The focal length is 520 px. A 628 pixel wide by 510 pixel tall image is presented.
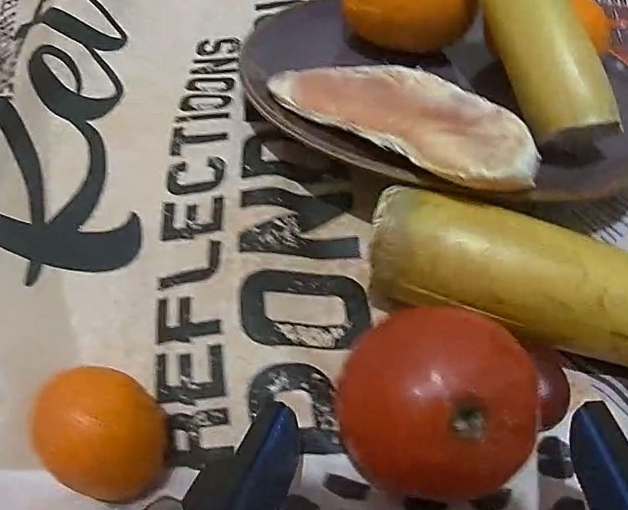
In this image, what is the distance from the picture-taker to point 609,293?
12.3 centimetres

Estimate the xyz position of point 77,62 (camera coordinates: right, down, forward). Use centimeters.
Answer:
(-12.5, -9.6, 23.1)

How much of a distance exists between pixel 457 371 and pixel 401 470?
0.03 metres

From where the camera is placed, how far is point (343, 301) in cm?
15.9

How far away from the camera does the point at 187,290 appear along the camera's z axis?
0.529ft

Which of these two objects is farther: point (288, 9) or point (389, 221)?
point (288, 9)

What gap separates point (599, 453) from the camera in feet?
0.27

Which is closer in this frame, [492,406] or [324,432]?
[492,406]

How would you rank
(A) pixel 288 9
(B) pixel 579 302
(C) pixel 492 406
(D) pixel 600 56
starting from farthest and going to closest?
(A) pixel 288 9 → (D) pixel 600 56 → (B) pixel 579 302 → (C) pixel 492 406

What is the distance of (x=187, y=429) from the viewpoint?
0.454ft

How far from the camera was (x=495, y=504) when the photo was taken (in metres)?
0.12

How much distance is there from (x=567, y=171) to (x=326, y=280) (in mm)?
98

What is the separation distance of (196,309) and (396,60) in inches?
6.11

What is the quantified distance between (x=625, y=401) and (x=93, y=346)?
0.17 meters

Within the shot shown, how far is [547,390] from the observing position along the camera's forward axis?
131mm

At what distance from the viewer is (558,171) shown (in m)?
0.17

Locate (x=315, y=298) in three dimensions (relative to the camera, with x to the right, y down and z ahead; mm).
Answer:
(0, 13, 159)

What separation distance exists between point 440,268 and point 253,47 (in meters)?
0.14

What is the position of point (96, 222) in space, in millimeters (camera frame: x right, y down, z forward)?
(-80, -12, 177)

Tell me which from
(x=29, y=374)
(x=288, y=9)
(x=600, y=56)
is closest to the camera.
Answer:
(x=29, y=374)

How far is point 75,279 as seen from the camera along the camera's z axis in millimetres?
165

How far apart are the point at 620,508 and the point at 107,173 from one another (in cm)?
19.4

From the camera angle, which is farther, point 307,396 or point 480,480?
point 307,396
